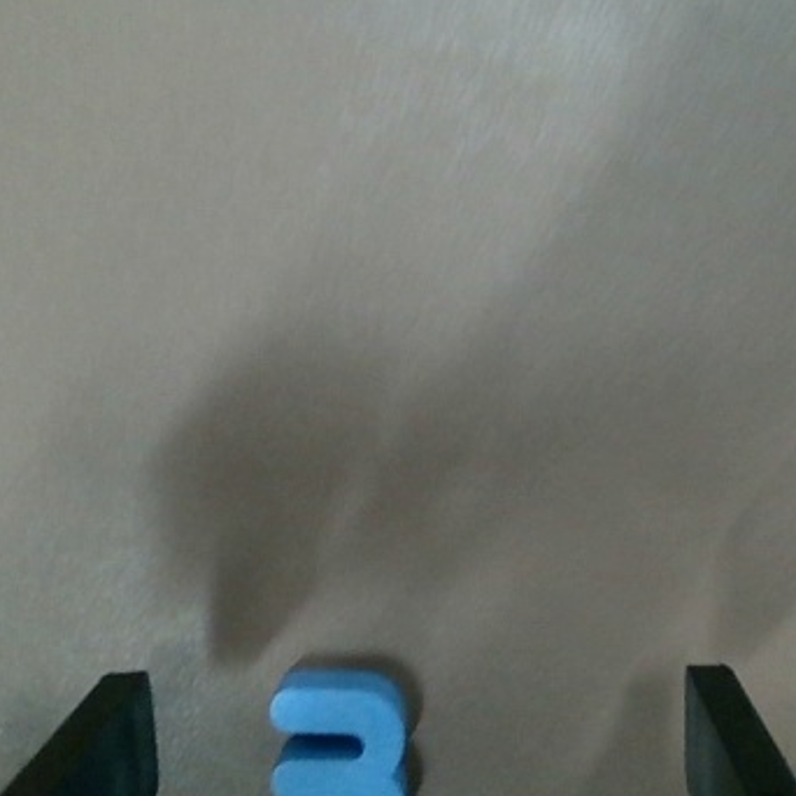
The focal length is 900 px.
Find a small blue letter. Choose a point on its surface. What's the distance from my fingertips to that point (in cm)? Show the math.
Where the fingertips would meet: at (420, 680), depth ≈ 16.4 cm
Small blue letter: at (338, 778), depth ≈ 16.2 cm
Forward = object depth - fingertip depth = 16.2 - 16.4 = -0.2 cm
Right of the fingertips ≈ -1.5 cm
Down from the fingertips ≈ 1.7 cm
Total distance = √(forward² + right² + down²) = √((-0.2)² + (-1.5)² + 1.7²) = 2.3 cm
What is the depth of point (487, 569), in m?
0.166
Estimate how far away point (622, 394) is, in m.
0.162
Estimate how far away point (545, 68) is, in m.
0.156
